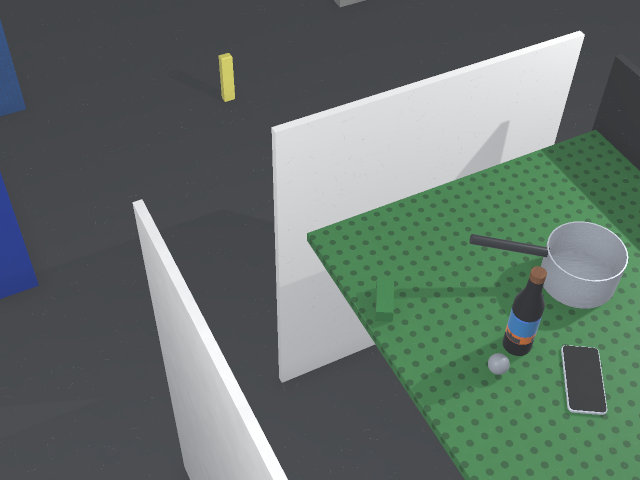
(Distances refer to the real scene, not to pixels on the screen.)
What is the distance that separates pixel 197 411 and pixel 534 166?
101.1 centimetres

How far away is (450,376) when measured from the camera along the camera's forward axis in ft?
5.938

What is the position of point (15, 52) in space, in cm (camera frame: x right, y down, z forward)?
(-129.7, -79.9, 383.9)

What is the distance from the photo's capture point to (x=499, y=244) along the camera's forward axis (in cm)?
190.2

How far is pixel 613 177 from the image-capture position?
2.205 metres

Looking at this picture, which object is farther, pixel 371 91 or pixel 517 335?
pixel 371 91

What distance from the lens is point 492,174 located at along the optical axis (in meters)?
2.205

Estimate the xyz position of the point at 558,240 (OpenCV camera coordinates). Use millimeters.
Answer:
(529, 1, 1997)

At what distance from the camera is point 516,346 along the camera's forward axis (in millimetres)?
1824

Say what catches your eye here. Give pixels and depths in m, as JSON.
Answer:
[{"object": "bottle", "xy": [525, 315], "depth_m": 1.748}, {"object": "ball", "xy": [498, 363], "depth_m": 1.786}]

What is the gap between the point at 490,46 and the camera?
3925 millimetres

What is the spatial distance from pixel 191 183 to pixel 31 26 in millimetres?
1256

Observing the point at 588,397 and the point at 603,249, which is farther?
the point at 603,249

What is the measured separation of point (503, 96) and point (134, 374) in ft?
4.522

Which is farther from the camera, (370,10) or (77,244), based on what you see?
(370,10)

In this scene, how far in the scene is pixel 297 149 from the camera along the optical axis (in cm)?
207.4

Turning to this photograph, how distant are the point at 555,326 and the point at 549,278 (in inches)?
4.14

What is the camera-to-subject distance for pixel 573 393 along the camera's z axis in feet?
5.835
